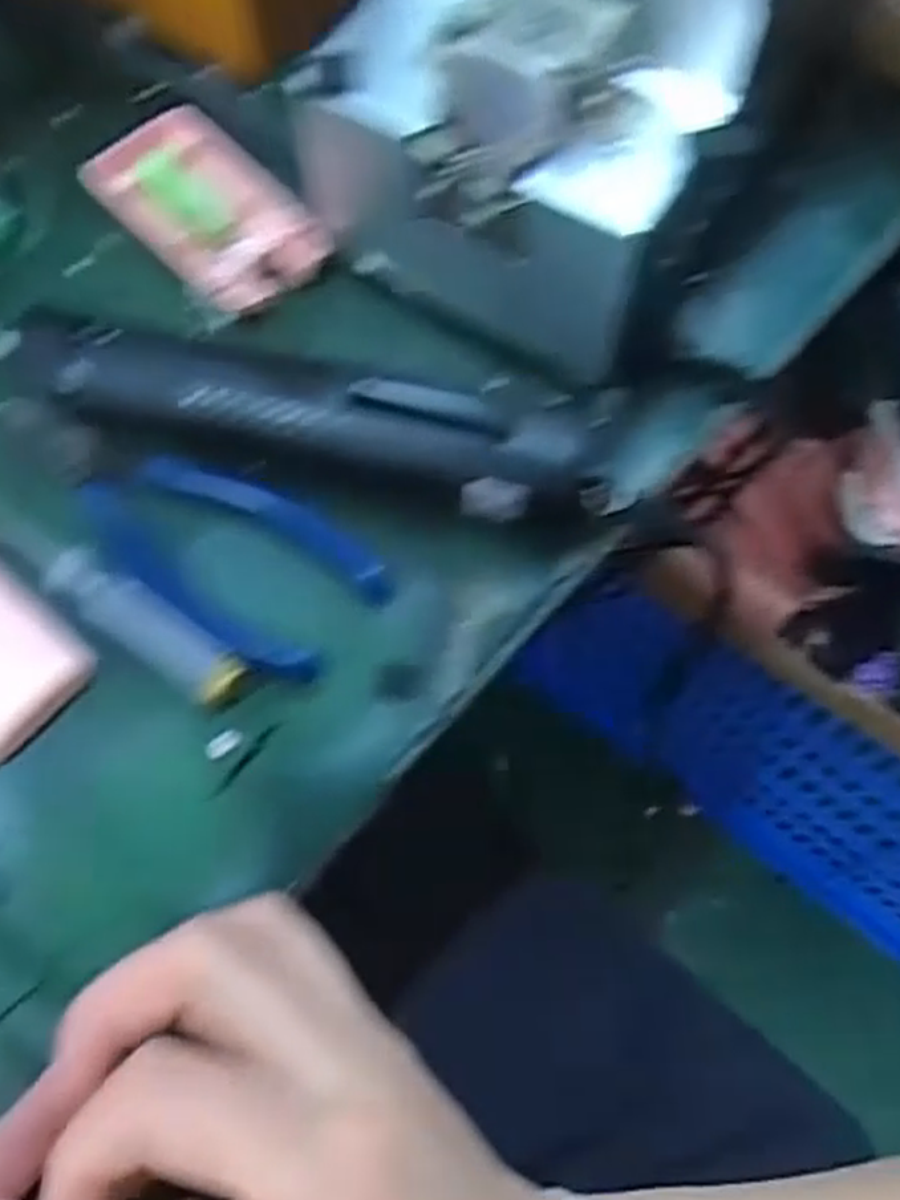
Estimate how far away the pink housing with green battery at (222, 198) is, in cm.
39.4
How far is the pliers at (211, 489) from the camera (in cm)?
34.7
